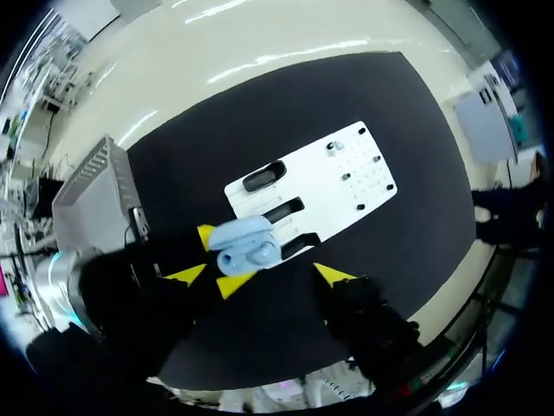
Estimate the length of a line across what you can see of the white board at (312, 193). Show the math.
Real size ≈ 15.9 cm
Edges: (293, 152), (333, 236)
Size in pixels = √((333 − 293)² + (236 − 152)²) = 93 px
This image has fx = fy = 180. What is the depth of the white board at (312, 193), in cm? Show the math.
Distance = focal length × real size ÷ size in pixels = 180 × 15.9 ÷ 93 = 30.8 cm
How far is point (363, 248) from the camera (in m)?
0.301
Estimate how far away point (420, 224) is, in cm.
30.2
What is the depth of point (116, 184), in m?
0.232
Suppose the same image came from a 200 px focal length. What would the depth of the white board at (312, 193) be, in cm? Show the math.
Distance = focal length × real size ÷ size in pixels = 200 × 15.9 ÷ 93 = 34.2 cm
